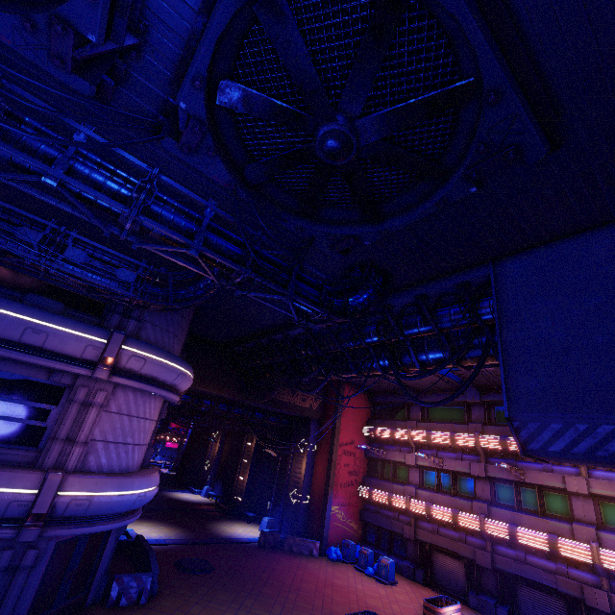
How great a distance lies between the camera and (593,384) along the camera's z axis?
6535 millimetres

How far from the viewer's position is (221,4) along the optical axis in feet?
12.8

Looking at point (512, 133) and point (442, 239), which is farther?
point (442, 239)

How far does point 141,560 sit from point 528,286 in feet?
67.1

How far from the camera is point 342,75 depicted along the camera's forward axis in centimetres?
488

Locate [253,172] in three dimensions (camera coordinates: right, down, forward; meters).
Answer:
(-1.15, -2.86, 6.51)

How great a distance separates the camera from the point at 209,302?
1600 cm

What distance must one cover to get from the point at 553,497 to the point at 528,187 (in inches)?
756

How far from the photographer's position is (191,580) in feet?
49.3

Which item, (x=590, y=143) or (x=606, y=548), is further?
(x=606, y=548)

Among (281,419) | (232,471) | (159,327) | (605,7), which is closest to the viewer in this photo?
(605,7)

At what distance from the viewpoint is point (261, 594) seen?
589 inches

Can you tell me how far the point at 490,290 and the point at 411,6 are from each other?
27.9ft

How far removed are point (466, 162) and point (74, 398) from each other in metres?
13.3

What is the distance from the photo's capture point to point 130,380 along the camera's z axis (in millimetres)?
11578

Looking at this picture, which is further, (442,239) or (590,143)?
(442,239)

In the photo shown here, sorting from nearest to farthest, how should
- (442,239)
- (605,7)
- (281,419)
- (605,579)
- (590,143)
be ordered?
(605,7), (590,143), (442,239), (605,579), (281,419)

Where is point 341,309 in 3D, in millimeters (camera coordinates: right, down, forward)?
(1004, 71, 9047)

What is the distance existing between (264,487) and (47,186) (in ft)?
96.3

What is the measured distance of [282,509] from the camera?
25594 millimetres

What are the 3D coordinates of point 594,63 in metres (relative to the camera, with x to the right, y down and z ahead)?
(4.46, -3.78, 4.78)

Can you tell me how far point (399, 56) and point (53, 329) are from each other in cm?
1207

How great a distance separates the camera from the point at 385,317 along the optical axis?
12.6 metres
